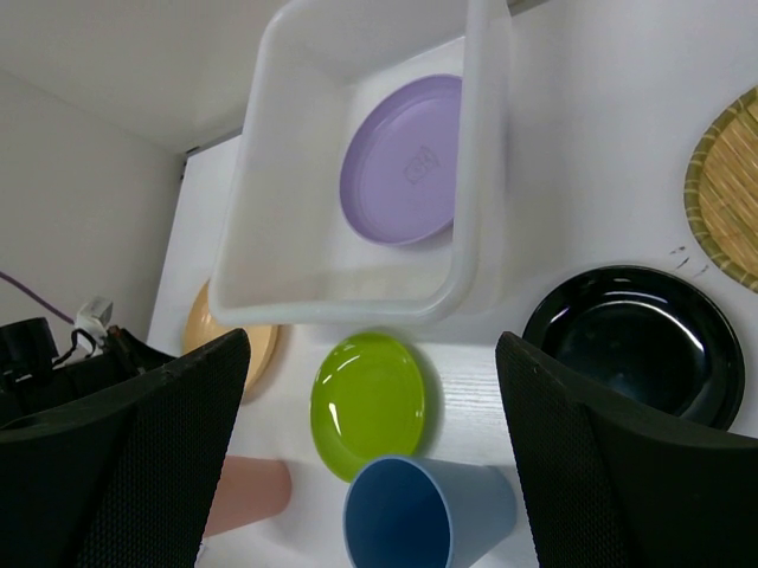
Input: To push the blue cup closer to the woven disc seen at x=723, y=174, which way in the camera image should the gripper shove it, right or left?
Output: Right.
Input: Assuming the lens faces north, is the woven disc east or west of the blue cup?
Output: East.
